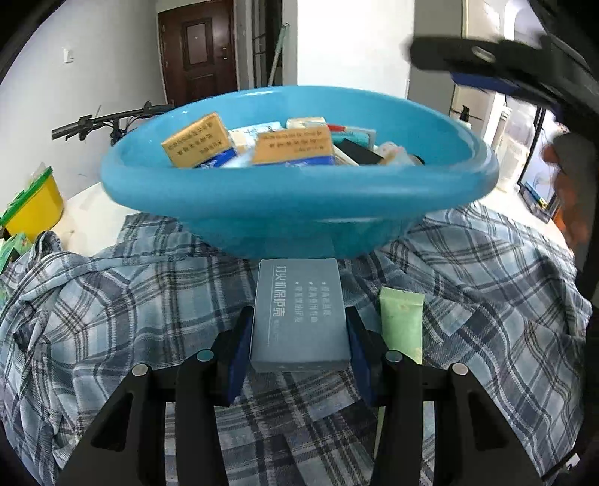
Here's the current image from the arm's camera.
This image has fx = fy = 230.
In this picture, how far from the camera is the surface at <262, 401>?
10.8 centimeters
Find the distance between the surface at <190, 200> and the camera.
6.4 centimeters
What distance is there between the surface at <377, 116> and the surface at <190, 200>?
30.1 centimeters
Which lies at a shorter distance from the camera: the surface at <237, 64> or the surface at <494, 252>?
the surface at <494, 252>
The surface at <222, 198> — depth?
6.3 centimeters
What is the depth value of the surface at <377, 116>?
26.6 centimeters
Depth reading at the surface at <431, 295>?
13.9 centimeters
